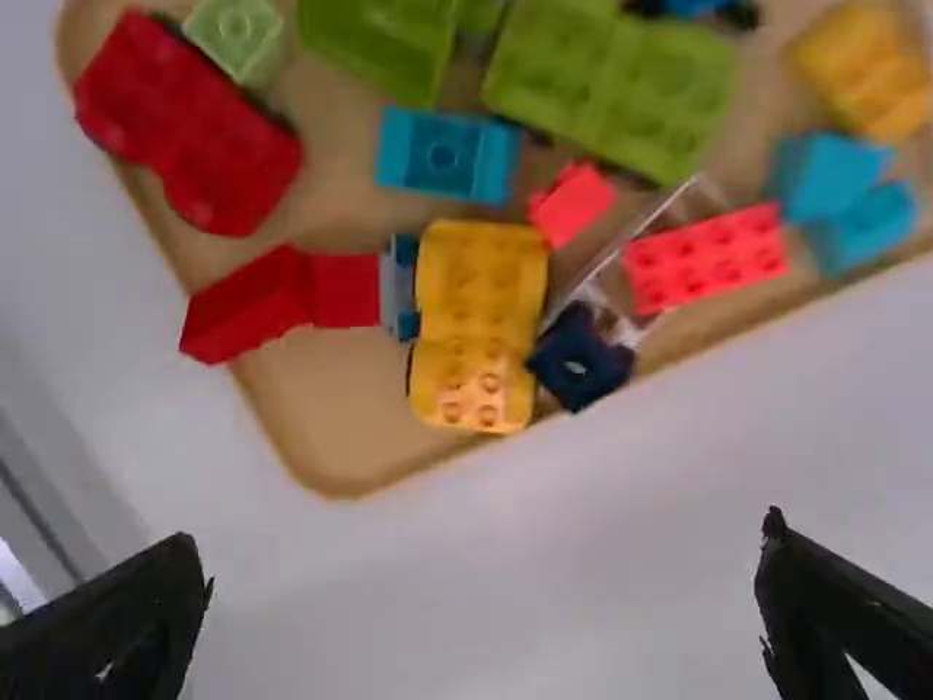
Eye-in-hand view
How should I move, left or right, to get my gripper in line with the dark blue block?

Measured against the claw, the dark blue block lies right.

Is the dark blue block still farther away than 25 cm along the line the tool tip is pointing? Write 1 for yes and 0 for no.

0

